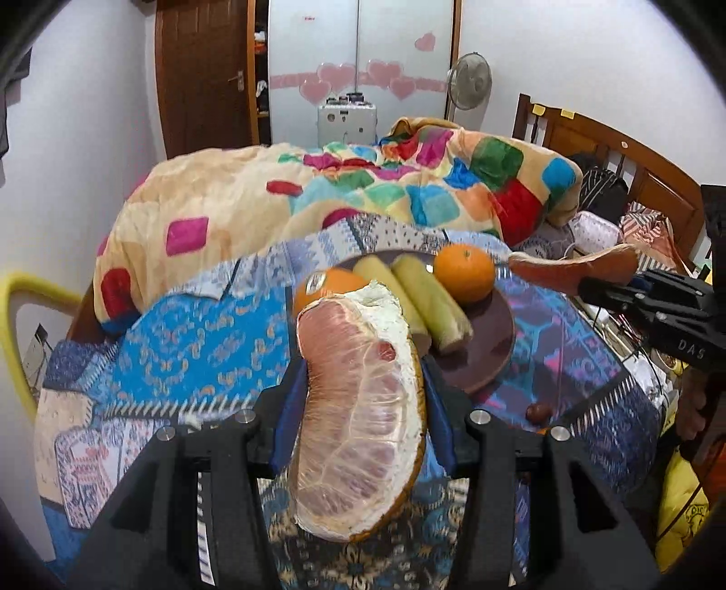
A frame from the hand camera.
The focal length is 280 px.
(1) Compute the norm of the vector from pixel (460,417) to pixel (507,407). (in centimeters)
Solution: About 14.8 cm.
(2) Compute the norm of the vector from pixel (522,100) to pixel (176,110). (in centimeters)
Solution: About 266.4 cm.
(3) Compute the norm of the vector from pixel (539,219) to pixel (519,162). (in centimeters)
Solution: About 15.2 cm.
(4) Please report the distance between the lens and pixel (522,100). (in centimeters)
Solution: 115.3 cm or so.
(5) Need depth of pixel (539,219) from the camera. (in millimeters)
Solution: That's 559 mm.
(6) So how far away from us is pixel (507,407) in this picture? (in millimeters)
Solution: Close to 188 mm.
